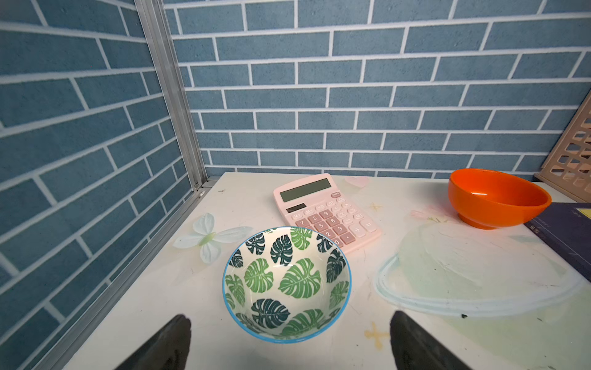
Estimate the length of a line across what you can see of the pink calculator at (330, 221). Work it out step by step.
Actual size ~ 14.6 cm
Edge pixels: (292, 181), (356, 249)
Size in pixels = sqrt((356 - 292)**2 + (249 - 181)**2) = 93 px
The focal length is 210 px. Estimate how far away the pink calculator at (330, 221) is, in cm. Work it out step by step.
Distance = focal length * actual size / size in pixels = 210 * 14.6 / 93 = 33.0 cm
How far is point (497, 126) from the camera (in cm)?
40.5
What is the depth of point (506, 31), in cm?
33.6
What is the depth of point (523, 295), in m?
0.230
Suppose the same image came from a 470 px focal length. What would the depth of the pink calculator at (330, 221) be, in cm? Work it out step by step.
Distance = focal length * actual size / size in pixels = 470 * 14.6 / 93 = 73.8 cm
